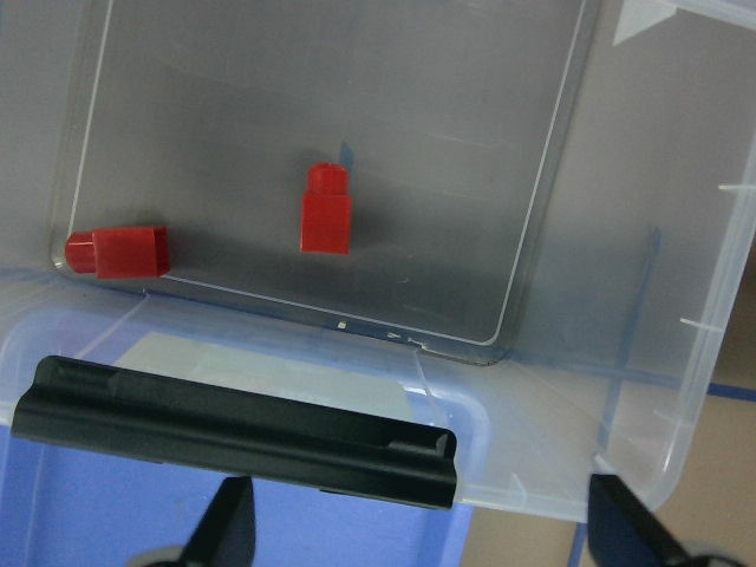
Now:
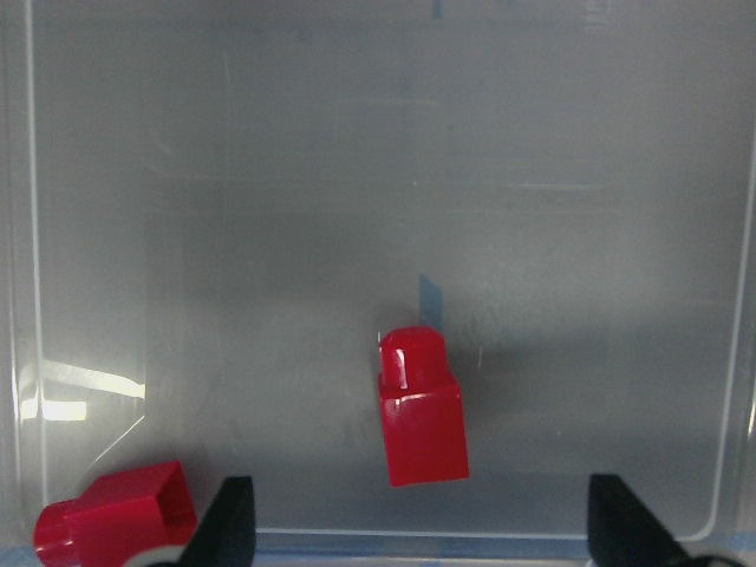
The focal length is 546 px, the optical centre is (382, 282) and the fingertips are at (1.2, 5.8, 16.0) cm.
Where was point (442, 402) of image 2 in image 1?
[338, 204]
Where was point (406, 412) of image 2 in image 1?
[316, 206]
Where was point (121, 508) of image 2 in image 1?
[131, 234]
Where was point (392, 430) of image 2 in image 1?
[306, 216]
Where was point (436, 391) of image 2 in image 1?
[336, 196]
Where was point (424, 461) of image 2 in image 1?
[322, 238]
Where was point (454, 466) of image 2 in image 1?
[339, 245]
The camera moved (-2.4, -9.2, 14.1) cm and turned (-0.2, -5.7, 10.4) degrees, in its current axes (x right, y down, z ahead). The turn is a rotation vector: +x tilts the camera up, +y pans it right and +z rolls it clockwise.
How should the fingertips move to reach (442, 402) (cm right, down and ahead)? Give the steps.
Same point in image 1: (338, 204)
Lens distortion: small
With the camera's turn undone = (338, 204) rotated by (0.2, 5.7, -10.4) degrees = (379, 207)
Disparity in y = 207 - 402 = -195 px
Pixels from centre = 207 - 282 = -75 px
Depth = (focal length * move down - pixels from centre * move ahead) / disparity = (546 * (-9.2) - (-75) * 14.1) / (-195) = (-5023.2 - (-1057.5)) / (-195) = -3965.7 / (-195) = 20.3 cm
Right of the camera = (x - centre x) * depth / focal length = (442 - 382) * 20.3 / 546 = 2.2 cm
Down from the camera = (y - centre y) * depth / focal length = (402 - 282) * 20.3 / 546 = 4.5 cm
Offset = (right, down, depth) - fingertips = (2.2, 4.5, 20.3) - (1.2, 5.8, 16.0) = (1.0, -1.3, 4.3) cm
Between the fingers? no
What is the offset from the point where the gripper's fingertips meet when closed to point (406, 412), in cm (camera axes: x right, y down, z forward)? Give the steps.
Same point in image 1: (316, 206)
Lens distortion: small
With the camera's turn undone = (316, 206) rotated by (0.2, 5.7, -10.4) degrees = (358, 213)
Disparity in y = 213 - 412 = -199 px
Pixels from centre = 213 - 282 = -69 px
Depth = (focal length * move down - pixels from centre * move ahead) / disparity = (546 * (-9.2) - (-69) * 14.1) / (-199) = (-5023.2 - (-972.9)) / (-199) = -4050.3 / (-199) = 20.4 cm
Right of the camera = (x - centre x) * depth / focal length = (406 - 382) * 20.4 / 546 = 0.9 cm
Down from the camera = (y - centre y) * depth / focal length = (412 - 282) * 20.4 / 546 = 4.9 cm
Offset = (right, down, depth) - fingertips = (0.9, 4.9, 20.4) - (1.2, 5.8, 16.0) = (-0.3, -0.9, 4.4) cm
Between the fingers? no
